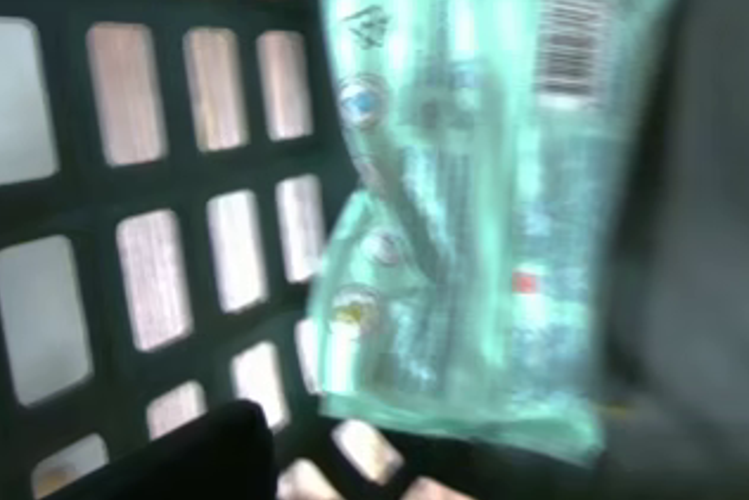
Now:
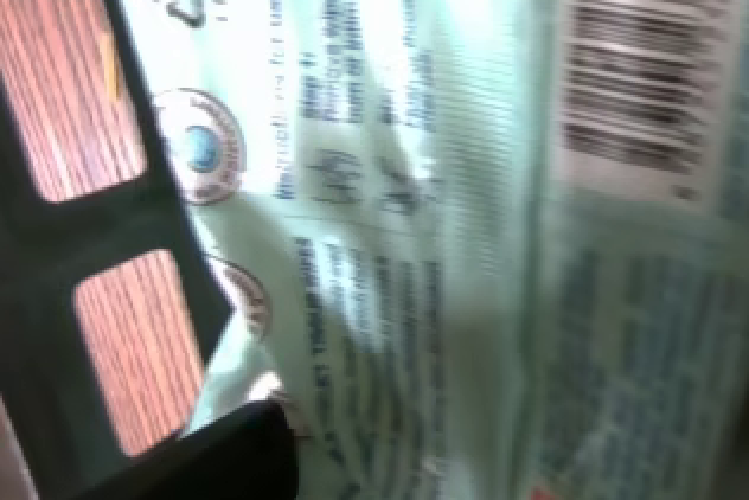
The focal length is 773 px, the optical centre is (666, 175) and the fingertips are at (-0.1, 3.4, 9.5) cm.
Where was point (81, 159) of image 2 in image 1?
[222, 131]
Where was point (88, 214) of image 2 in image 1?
[221, 160]
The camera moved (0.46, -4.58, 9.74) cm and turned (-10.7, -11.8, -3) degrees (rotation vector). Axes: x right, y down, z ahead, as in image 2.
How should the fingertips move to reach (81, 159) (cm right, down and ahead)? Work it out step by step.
Same point in image 1: (222, 131)
Lens distortion: small
Corrected for the turn = (222, 131) rotated by (10.7, 11.8, 3) degrees = (411, -25)
Disparity in x = 411 - 81 = 330 px
Pixels from centre = 411 - 666 = -255 px
Depth = (focal length · move right - pixels from centre · move ahead) / disparity = (773 · 0.46 - (-255) · 9.74) / 330 = (355.58 - (-2483.7)) / 330 = 2839.28 / 330 = 8.6 cm
Right of the camera = (x - centre x) · depth / focal length = (81 - 666) · 8.6 / 773 = -6.5 cm
Down from the camera = (y - centre y) · depth / focal length = (159 - 175) · 8.6 / 773 = -0.2 cm
Offset = (right, down, depth) - fingertips = (-6.5, -0.2, 8.6) - (-0.1, 3.4, 9.5) = (-6.4, -3.6, -0.9) cm
Between the fingers? no
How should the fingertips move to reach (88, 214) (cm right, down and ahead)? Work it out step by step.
Same point in image 1: (221, 160)
Lens distortion: small
Corrected for the turn = (221, 160) rotated by (10.7, 11.8, 3) degrees = (411, 3)
Disparity in x = 411 - 88 = 323 px
Pixels from centre = 411 - 666 = -255 px
Depth = (focal length · move right - pixels from centre · move ahead) / disparity = (773 · 0.46 - (-255) · 9.74) / 323 = (355.58 - (-2483.7)) / 323 = 2839.28 / 323 = 8.8 cm
Right of the camera = (x - centre x) · depth / focal length = (88 - 666) · 8.8 / 773 = -6.6 cm
Down from the camera = (y - centre y) · depth / focal length = (214 - 175) · 8.8 / 773 = 0.4 cm
Offset = (right, down, depth) - fingertips = (-6.6, 0.4, 8.8) - (-0.1, 3.4, 9.5) = (-6.5, -3.0, -0.7) cm
Between the fingers? no
